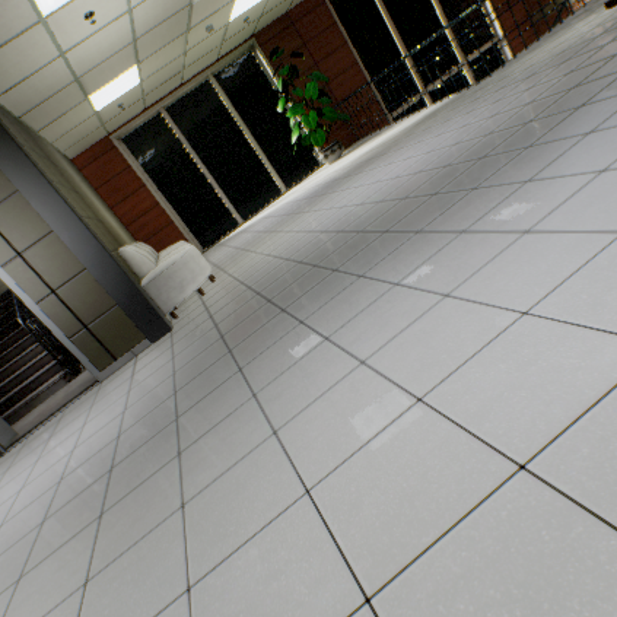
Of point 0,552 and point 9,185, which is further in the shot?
point 9,185

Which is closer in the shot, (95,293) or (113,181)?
(95,293)

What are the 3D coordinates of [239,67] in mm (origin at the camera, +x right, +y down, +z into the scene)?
(-1620, -5645, 11349)

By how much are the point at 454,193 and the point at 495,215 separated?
862 mm

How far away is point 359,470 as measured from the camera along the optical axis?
1.50 metres

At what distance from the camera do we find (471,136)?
15.4ft

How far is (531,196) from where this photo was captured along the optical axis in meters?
2.57

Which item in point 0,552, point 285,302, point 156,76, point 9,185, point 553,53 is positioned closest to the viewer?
point 0,552

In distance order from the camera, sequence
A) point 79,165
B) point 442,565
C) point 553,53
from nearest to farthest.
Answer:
point 442,565, point 553,53, point 79,165

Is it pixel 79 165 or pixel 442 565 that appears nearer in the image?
pixel 442 565

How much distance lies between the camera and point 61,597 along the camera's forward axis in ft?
6.24

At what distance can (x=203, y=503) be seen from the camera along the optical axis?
1874 millimetres

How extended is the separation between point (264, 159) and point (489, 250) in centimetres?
1023

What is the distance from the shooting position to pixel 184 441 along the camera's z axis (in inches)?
99.7

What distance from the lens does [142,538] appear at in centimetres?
192

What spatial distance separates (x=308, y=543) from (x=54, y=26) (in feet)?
19.7

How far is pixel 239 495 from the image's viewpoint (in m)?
1.77

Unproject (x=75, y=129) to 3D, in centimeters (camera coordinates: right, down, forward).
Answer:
(-428, -326, 871)

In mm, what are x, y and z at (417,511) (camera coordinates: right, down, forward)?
(293, 545, 1222)

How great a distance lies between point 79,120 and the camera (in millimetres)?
8442

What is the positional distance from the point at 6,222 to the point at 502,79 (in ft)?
20.9

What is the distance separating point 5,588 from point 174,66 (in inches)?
368

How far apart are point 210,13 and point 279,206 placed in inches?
141
